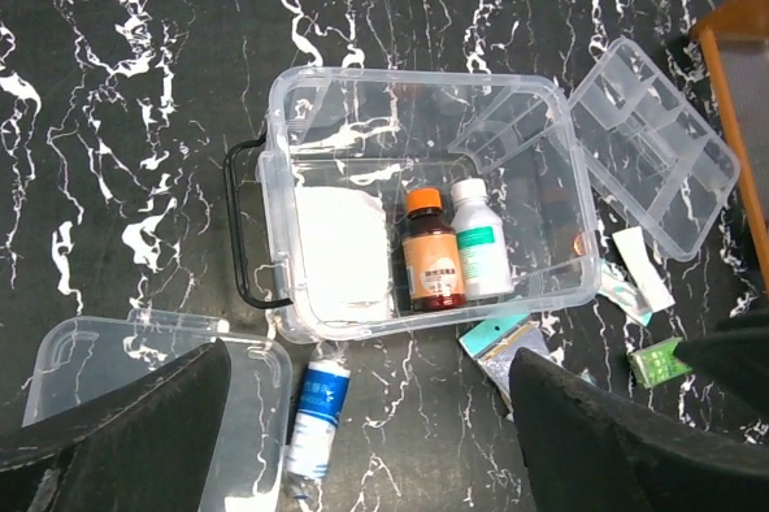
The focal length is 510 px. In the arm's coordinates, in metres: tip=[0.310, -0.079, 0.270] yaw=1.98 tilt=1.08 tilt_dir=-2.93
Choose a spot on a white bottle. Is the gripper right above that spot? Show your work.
White bottle: at (478, 226)
Spot straight below the gripper: (257, 370)
Gap right in the picture ≈ 0.167 m
Gap up in the picture ≈ 0.118 m
Picture right, in the arm's axes = (cos(yaw), sin(yaw)) = (cos(1.98), sin(1.98)) = (-0.398, 0.917)
Picture up, in the arm's axes = (-sin(yaw), cos(yaw)) = (-0.917, -0.398)
Move = gap right * picture right + gap up * picture up = 0.167 * (-0.398, 0.917) + 0.118 * (-0.917, -0.398) = (-0.175, 0.106) m
New position = tip + move = (0.310, -0.079) + (-0.175, 0.106) = (0.135, 0.027) m
Distance to move = sqrt((-0.175)^2 + 0.106^2) = 0.205 m
Lined up (within 0.02 m)? 0.205 >= 0.02, so no
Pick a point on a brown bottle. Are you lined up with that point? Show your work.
Brown bottle: at (429, 243)
Spot straight below the gripper: (257, 370)
Gap right in the picture ≈ 0.123 m
Gap up in the picture ≈ 0.100 m
Picture right, in the arm's axes = (cos(yaw), sin(yaw)) = (cos(1.98), sin(1.98)) = (-0.398, 0.917)
Picture up, in the arm's axes = (-sin(yaw), cos(yaw)) = (-0.917, -0.398)
Move = gap right * picture right + gap up * picture up = 0.123 * (-0.398, 0.917) + 0.100 * (-0.917, -0.398) = (-0.141, 0.073) m
New position = tip + move = (0.310, -0.079) + (-0.141, 0.073) = (0.169, -0.006) m
Distance to move = sqrt((-0.141)^2 + 0.073^2) = 0.159 m
Lined up (within 0.02 m)? 0.159 >= 0.02, so no
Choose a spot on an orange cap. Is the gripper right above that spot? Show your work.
Orange cap: at (421, 198)
Spot straight below the gripper: (257, 370)
Gap right in the picture ≈ 0.120 m
Gap up in the picture ≈ 0.140 m
Picture right, in the arm's axes = (cos(yaw), sin(yaw)) = (cos(1.98), sin(1.98)) = (-0.398, 0.917)
Picture up, in the arm's axes = (-sin(yaw), cos(yaw)) = (-0.917, -0.398)
Move = gap right * picture right + gap up * picture up = 0.120 * (-0.398, 0.917) + 0.140 * (-0.917, -0.398) = (-0.176, 0.054) m
New position = tip + move = (0.310, -0.079) + (-0.176, 0.054) = (0.134, -0.025) m
Distance to move = sqrt((-0.176)^2 + 0.054^2) = 0.184 m
Lined up (within 0.02 m)? 0.184 >= 0.02, so no
